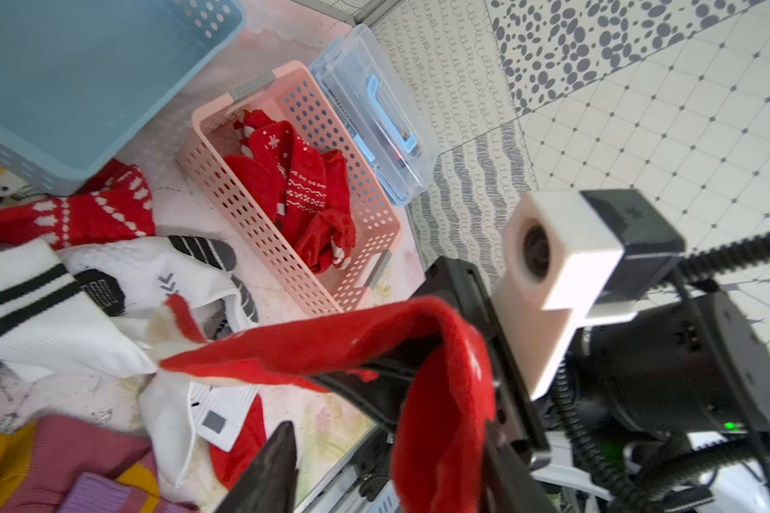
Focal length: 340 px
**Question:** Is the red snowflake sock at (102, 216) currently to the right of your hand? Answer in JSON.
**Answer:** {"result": false}

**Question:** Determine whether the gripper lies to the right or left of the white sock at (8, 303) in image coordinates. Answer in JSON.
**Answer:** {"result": "right"}

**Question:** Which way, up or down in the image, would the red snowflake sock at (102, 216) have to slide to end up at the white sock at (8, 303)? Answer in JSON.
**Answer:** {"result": "down"}

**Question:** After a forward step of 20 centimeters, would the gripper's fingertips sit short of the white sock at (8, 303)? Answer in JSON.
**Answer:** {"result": false}

